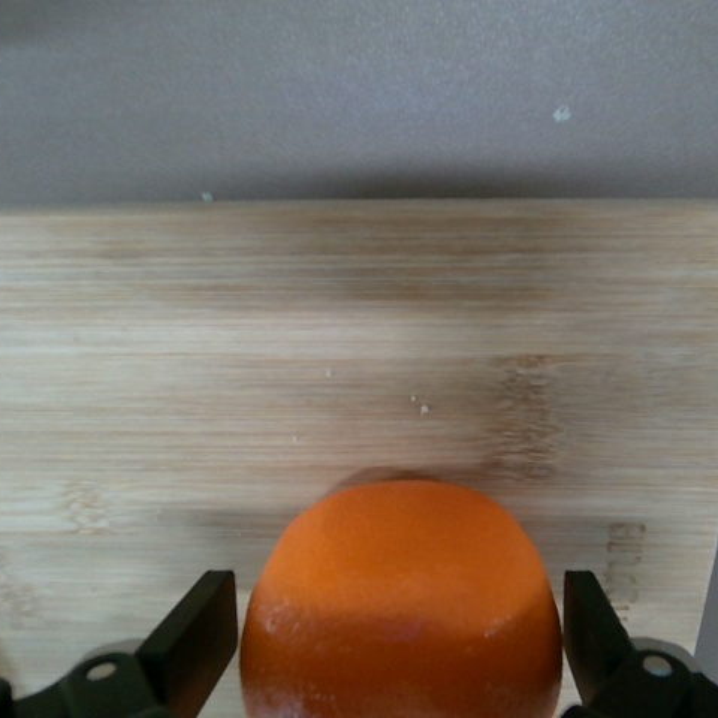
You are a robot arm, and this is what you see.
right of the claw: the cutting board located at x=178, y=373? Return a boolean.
false

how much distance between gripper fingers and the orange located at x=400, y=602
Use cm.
4.9 centimeters in a straight line.

